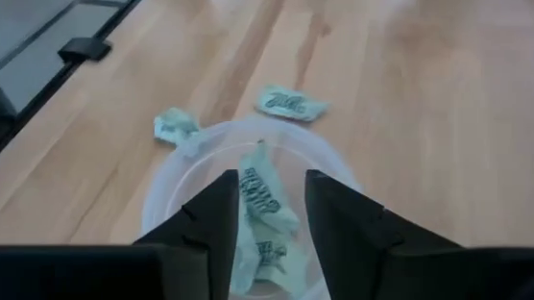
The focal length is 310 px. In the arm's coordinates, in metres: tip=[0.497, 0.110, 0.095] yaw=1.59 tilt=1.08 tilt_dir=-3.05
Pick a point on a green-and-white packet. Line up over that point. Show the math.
Green-and-white packet: at (282, 102)
Spot straight below the gripper: (279, 255)
Offset right in the image ≈ 0.012 m
Offset up in the image ≈ 0.124 m
Image right, in the arm's axes = (cos(yaw), sin(yaw)) = (cos(1.59), sin(1.59)) = (-0.019, 1.000)
Image up, in the arm's axes = (-sin(yaw), cos(yaw)) = (-1.000, -0.019)
Move = offset right * image right + offset up * image up = 0.012 * (-0.019, 1.000) + 0.124 * (-1.000, -0.019) = (-0.124, 0.010) m
New position = tip + move = (0.497, 0.110) + (-0.124, 0.010) = (0.373, 0.120) m
Distance to move = sqrt((-0.124)^2 + 0.010^2) = 0.124 m
Lined up before moving (within 0.02 m)? 0.124 >= 0.02, so no
